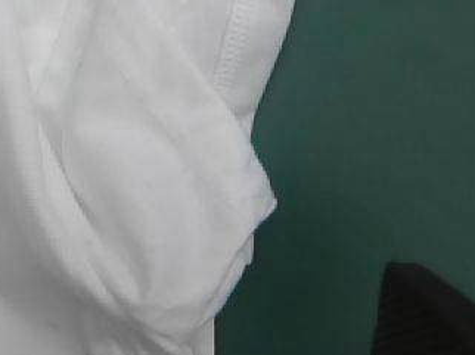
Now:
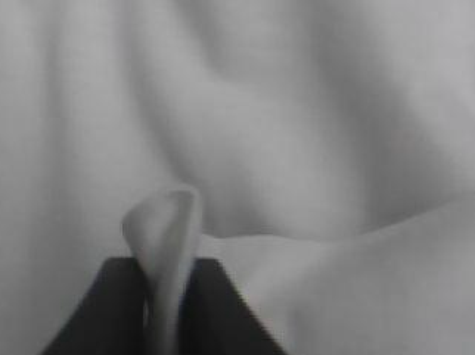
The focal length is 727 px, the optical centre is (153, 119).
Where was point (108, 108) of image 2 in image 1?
out of view
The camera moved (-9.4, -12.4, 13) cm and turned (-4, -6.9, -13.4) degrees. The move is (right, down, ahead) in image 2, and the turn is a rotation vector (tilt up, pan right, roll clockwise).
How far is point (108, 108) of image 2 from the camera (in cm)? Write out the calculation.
Match in image 1: out of view, so can't triangulate
Estimated depth ≈ 18.6 cm
